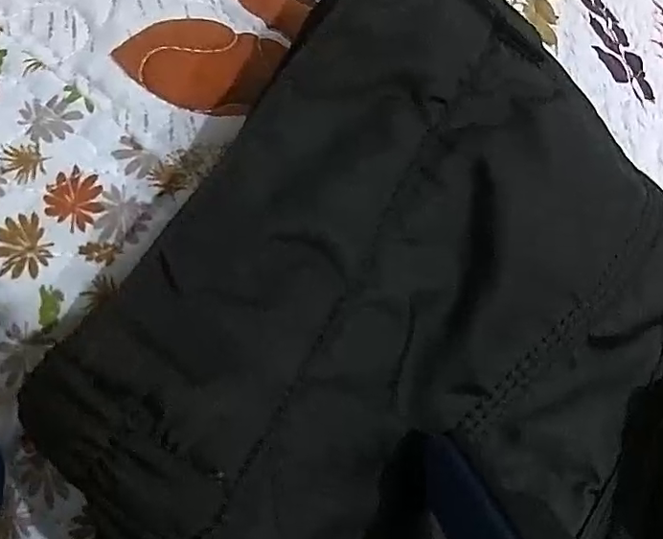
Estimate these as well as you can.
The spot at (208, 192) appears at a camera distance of 11.1 cm.
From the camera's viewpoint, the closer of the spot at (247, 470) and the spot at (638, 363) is the spot at (247, 470).
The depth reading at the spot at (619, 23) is 32.0 cm.
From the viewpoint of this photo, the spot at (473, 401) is 11.9 cm away.
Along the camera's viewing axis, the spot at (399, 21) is 12.7 cm out.
